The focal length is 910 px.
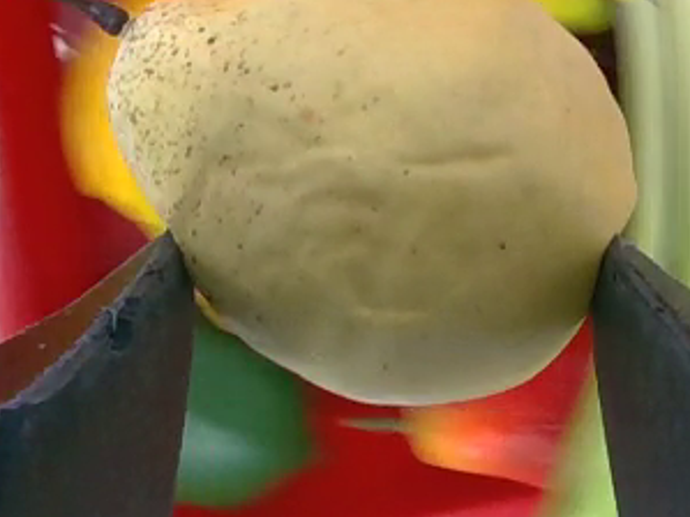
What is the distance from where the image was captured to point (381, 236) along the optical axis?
4.87 inches

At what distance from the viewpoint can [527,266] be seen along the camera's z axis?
127mm

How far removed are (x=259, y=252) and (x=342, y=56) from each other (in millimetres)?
30

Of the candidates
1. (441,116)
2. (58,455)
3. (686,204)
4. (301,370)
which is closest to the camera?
(58,455)

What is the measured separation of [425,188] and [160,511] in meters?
0.06

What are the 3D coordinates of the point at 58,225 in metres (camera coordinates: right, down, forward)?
(-0.097, -0.012, 0.314)

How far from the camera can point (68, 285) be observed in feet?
1.04

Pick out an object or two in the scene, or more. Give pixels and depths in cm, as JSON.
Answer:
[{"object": "tan-yellow pear", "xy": [384, 174], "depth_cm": 12.1}]

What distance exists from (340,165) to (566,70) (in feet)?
0.12

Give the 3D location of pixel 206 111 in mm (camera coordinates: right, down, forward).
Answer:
(-19, -21, 127)

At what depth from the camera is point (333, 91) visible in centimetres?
12.0

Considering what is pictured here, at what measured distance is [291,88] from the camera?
4.78 inches

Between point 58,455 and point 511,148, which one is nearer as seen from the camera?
point 58,455

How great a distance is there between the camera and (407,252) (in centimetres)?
12.4

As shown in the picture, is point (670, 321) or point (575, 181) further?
point (575, 181)

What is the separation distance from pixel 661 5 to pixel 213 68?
193 mm

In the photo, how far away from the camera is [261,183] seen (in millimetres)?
125

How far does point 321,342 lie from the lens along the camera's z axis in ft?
0.43
